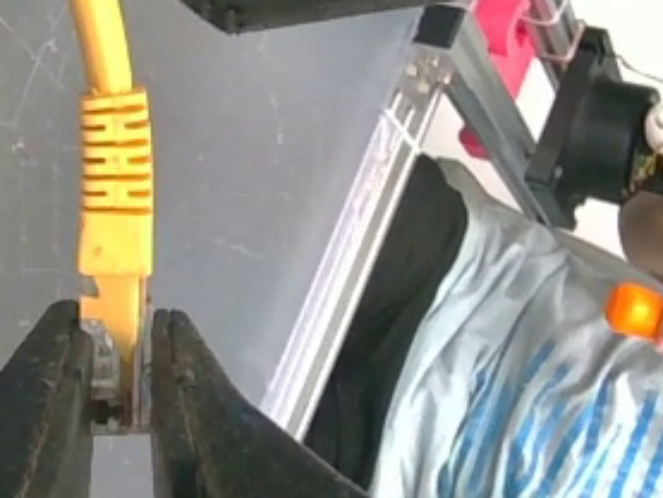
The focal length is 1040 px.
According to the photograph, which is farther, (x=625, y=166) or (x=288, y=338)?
(x=625, y=166)

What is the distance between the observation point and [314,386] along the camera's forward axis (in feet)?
2.46

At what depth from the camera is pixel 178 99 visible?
0.49 m

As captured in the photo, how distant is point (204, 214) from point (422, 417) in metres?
0.50

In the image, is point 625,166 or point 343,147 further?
point 625,166

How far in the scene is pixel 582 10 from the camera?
99.4 centimetres

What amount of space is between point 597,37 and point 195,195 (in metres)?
0.55

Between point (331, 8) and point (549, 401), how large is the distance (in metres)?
0.87

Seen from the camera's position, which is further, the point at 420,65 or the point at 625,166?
the point at 625,166

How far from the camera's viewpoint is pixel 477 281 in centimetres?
102.6

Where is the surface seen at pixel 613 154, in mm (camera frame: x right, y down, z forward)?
(240, -84, 959)

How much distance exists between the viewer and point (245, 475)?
0.09m

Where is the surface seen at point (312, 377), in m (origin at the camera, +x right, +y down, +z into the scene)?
(-0.016, 0.089, 0.737)

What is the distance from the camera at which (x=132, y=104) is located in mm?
119

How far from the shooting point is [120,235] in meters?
0.12

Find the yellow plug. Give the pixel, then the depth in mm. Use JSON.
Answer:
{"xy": [113, 180], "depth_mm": 120}

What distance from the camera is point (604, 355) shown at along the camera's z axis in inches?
38.50

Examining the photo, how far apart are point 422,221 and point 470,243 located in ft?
0.34
